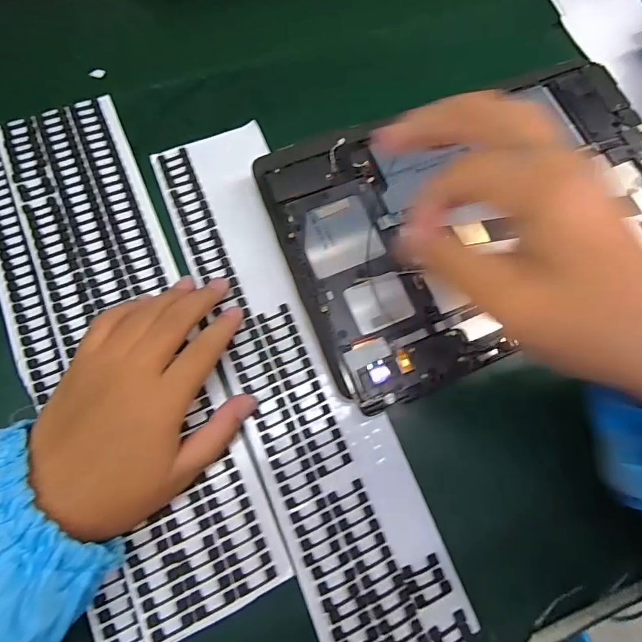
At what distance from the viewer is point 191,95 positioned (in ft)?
0.939

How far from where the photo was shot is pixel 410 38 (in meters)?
0.341

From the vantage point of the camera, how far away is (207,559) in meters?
0.220

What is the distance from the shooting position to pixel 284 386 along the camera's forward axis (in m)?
0.241

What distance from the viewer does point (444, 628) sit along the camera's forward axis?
213mm

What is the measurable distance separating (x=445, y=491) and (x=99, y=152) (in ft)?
0.961

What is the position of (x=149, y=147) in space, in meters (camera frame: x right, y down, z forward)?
(-0.111, -0.114, 0.277)

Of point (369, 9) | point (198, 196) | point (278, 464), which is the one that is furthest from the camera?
point (369, 9)

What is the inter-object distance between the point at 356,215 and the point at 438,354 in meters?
0.090

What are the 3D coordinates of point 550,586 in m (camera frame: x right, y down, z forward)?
(0.117, 0.135, 0.218)

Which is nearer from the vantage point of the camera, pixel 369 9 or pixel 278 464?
pixel 278 464

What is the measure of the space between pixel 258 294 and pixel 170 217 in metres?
0.076

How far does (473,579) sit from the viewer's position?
0.719 ft

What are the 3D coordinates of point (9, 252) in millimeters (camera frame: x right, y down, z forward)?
(-183, -41, 261)

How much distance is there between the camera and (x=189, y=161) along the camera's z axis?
27.8 cm

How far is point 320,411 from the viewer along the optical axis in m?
0.239

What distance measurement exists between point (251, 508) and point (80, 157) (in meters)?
0.236

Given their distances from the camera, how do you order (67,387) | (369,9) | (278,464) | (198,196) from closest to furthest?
(67,387) < (278,464) < (198,196) < (369,9)

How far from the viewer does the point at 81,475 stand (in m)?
0.190

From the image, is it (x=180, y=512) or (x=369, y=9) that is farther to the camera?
(x=369, y=9)

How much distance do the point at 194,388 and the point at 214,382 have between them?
2.9 centimetres

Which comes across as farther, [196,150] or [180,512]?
[196,150]

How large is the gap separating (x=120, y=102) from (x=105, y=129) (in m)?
0.024
